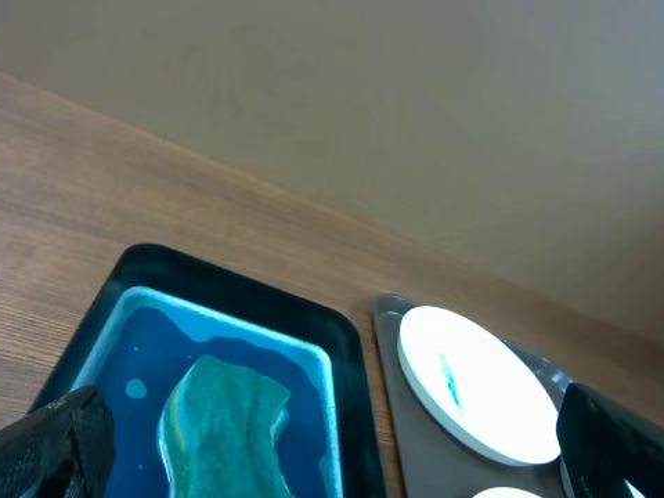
From the camera's view, to which side is the green sponge displaced from the gripper, left or right? Answer: left
If the photo were rotated 180 degrees, which side would the green sponge end up on, right or left? Answer: right
To slide the tray at pixel (447, 472) toward the centre of the photo, which side of it should you push on, right or left? Answer: right
